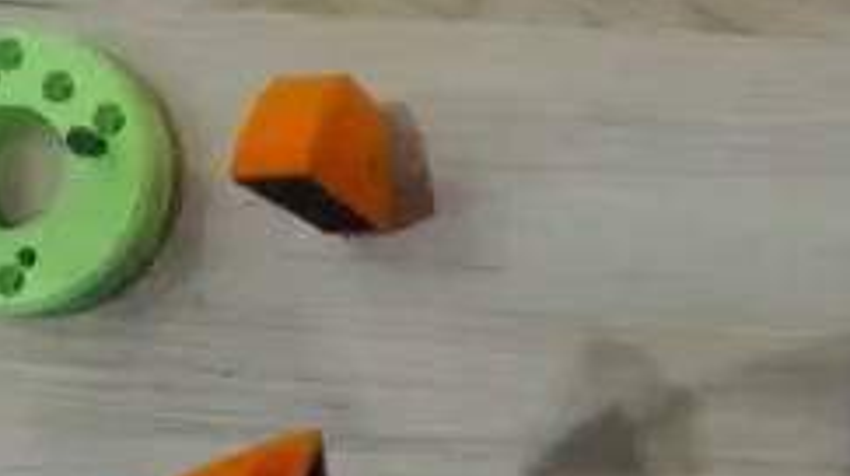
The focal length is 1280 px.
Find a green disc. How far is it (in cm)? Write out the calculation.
Pixel: (15, 82)
Endpoints: (24, 29), (24, 313)
Size in pixels = 313 - 29 = 284 px
True size: about 8.7 cm
Distance = focal length * true size / size in pixels = 1280 * 8.7 / 284 = 39.2 cm
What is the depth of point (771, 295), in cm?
39.4
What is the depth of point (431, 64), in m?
0.40
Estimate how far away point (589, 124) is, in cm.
39.9
